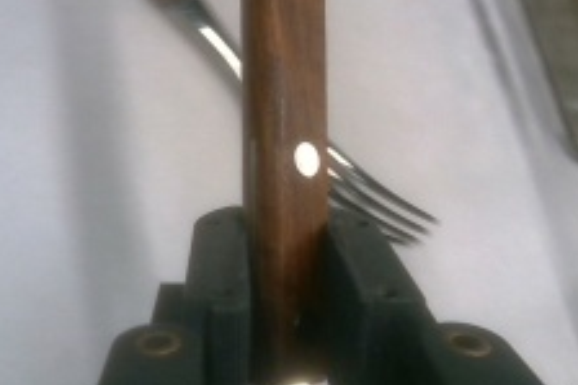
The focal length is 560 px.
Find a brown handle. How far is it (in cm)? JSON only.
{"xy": [290, 148], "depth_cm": 7.9}
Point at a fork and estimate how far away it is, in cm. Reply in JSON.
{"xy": [362, 195], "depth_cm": 18.4}
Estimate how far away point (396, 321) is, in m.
0.066
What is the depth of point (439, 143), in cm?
20.2
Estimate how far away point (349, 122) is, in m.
0.190
